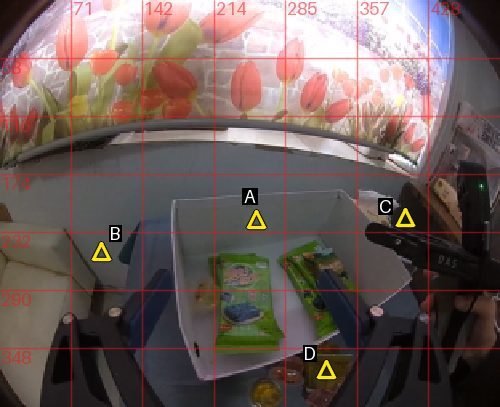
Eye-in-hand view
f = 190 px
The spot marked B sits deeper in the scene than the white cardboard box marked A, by 23 centimetres.
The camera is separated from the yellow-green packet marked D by 17 centimetres.
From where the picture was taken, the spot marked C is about 67 centimetres away.
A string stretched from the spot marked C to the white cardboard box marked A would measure 81 centimetres.
